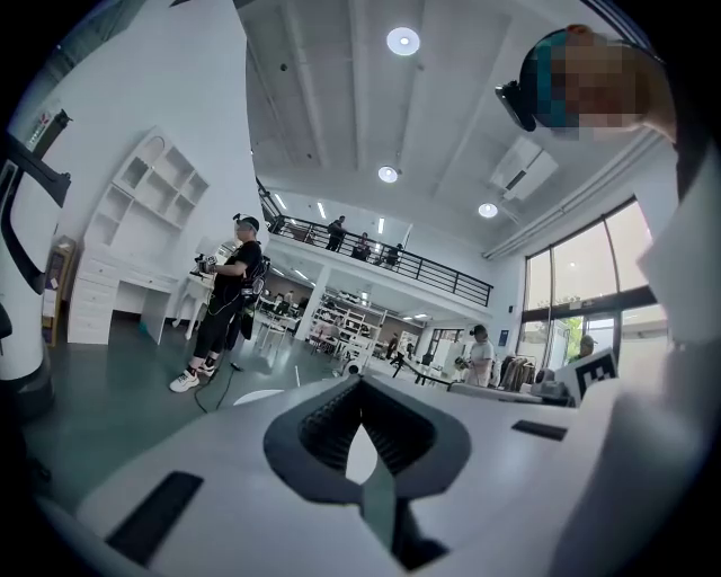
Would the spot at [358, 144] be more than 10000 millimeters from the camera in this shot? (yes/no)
No.

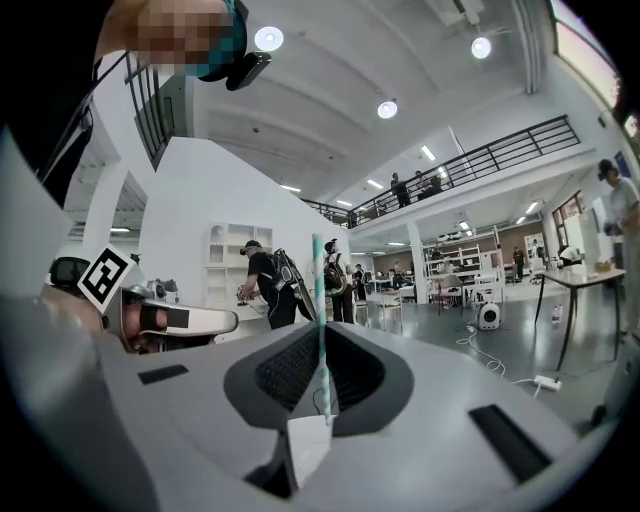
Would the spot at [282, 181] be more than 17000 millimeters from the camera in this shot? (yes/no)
No.

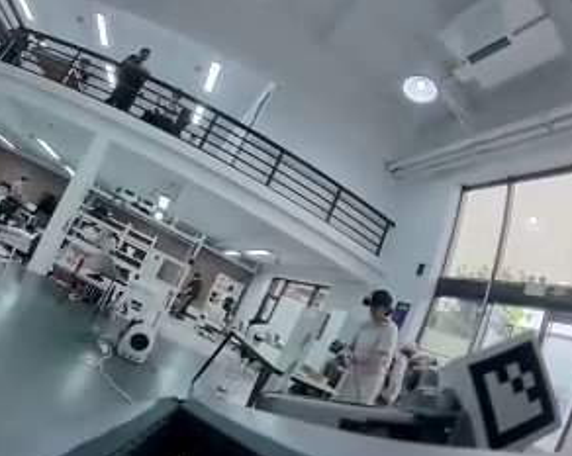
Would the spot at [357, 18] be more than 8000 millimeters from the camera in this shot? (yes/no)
No.

